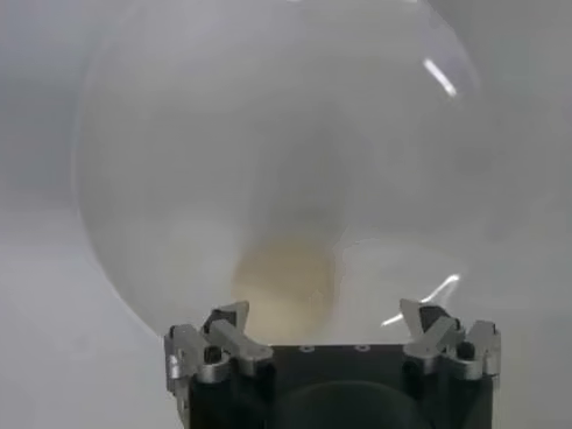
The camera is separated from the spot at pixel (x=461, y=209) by 0.316 m.
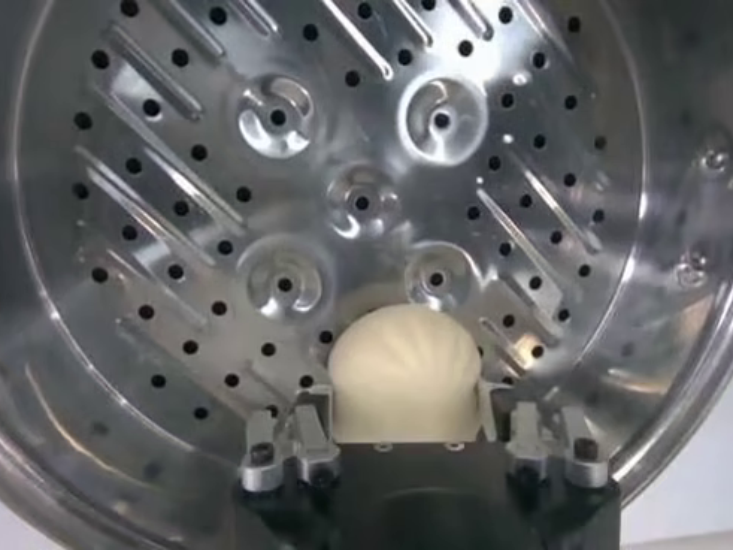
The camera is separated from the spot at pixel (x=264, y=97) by 0.212 m.
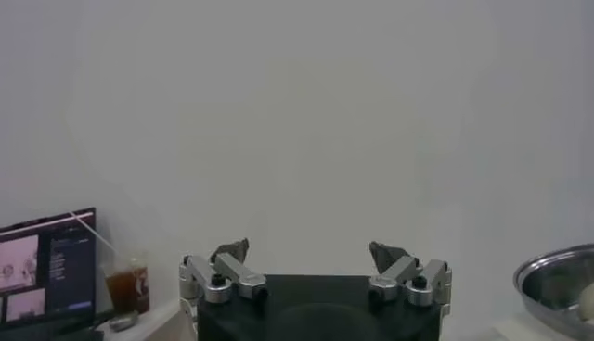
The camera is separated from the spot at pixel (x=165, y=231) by 0.746 m.
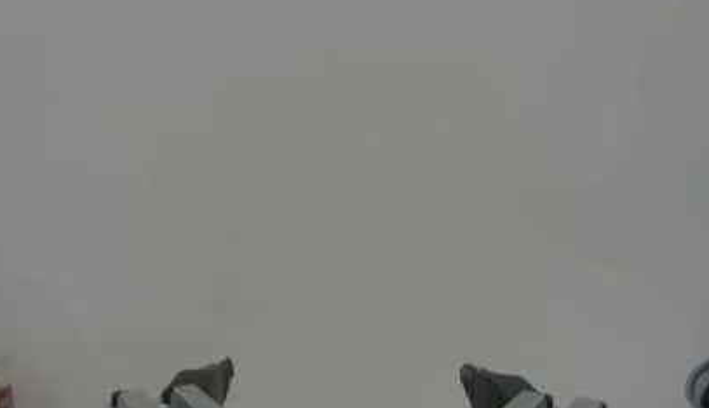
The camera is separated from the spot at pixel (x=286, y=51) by 0.707 m.
